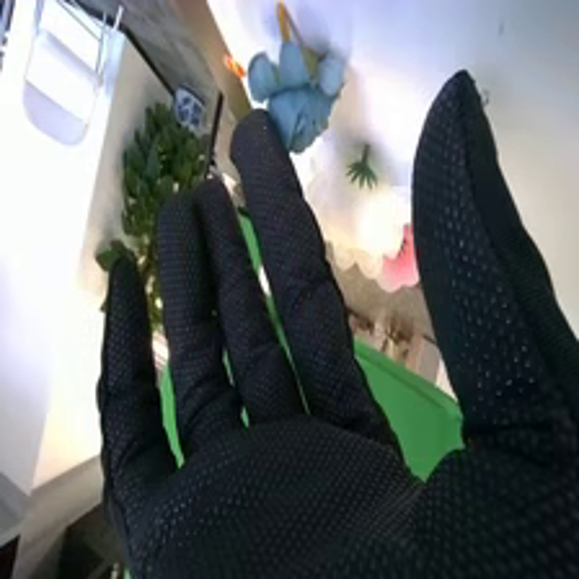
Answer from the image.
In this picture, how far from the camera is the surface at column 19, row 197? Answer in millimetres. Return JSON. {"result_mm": 2490}
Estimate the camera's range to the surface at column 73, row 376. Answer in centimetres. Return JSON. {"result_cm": 262.3}
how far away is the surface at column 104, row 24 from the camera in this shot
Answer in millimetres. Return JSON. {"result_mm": 2528}
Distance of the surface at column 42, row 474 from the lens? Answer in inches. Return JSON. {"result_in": 99.6}
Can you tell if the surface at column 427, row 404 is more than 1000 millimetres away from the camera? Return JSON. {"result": false}
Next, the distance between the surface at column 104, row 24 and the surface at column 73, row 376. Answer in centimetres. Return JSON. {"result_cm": 178.0}
